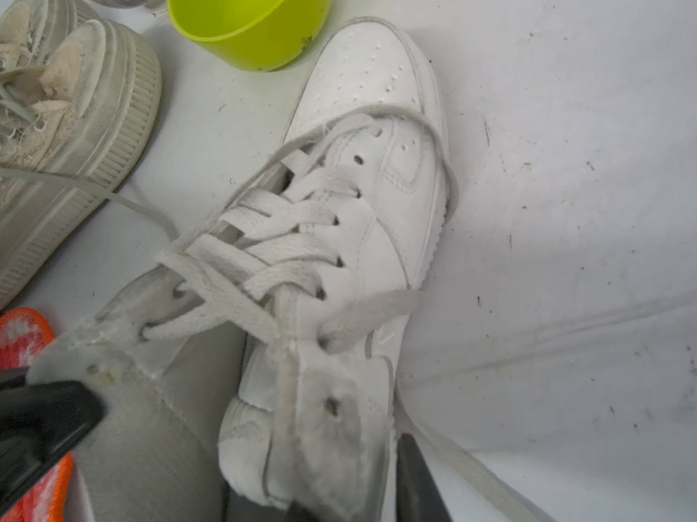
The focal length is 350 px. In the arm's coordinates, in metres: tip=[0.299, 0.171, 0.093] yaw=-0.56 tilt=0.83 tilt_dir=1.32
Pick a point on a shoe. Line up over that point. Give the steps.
Shoe: at (299, 268)
Where the gripper would land: (369, 456)
Gap right in the image ≈ -0.017 m
Gap up in the image ≈ 0.048 m
Image right, in the arm's axes = (cos(yaw), sin(yaw)) = (cos(-0.56), sin(-0.56)) = (0.847, -0.531)
Image up, in the arm's axes = (-sin(yaw), cos(yaw)) = (0.531, 0.847)
Move = gap right · image right + gap up · image up = -0.017 · (0.847, -0.531) + 0.048 · (0.531, 0.847) = (0.011, 0.050) m
New position = tip + move = (0.299, 0.171) + (0.011, 0.050) = (0.310, 0.221) m
Length of the move = √(0.011² + 0.050²) = 0.051 m
Lined up to begin with (within 0.02 m)? 0.051 ≥ 0.02, so no
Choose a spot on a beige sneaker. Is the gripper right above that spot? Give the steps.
Beige sneaker: at (32, 139)
Where the gripper would land: (369, 456)
Gap right in the image ≈ -0.251 m
Gap up in the image ≈ 0.164 m
Image right, in the arm's axes = (cos(yaw), sin(yaw)) = (cos(-0.56), sin(-0.56)) = (0.847, -0.531)
Image up, in the arm's axes = (-sin(yaw), cos(yaw)) = (0.531, 0.847)
Move = gap right · image right + gap up · image up = -0.251 · (0.847, -0.531) + 0.164 · (0.531, 0.847) = (-0.126, 0.272) m
New position = tip + move = (0.299, 0.171) + (-0.126, 0.272) = (0.173, 0.443) m
Length of the move = √((-0.126)² + 0.272²) = 0.300 m
Lined up (within 0.02 m)? 0.300 ≥ 0.02, so no
